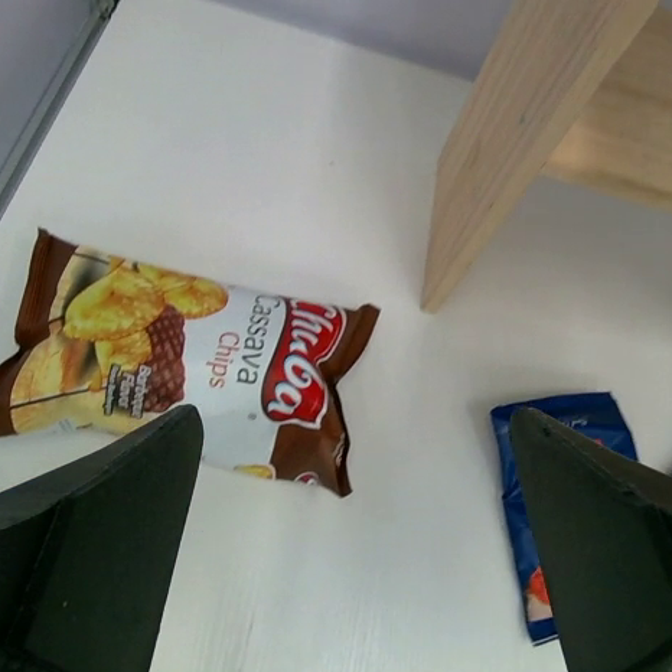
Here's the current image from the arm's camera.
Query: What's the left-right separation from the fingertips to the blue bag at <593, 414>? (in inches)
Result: Just about 7.8 in right.
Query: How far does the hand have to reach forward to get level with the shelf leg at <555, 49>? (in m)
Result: Roughly 0.270 m.
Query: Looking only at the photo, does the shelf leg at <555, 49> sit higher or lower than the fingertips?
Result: The shelf leg at <555, 49> is higher in the photo.
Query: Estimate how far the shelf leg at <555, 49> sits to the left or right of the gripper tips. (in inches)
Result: 4.4 in right or so.
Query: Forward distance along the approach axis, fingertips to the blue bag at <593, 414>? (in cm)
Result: 19.4 cm ahead.
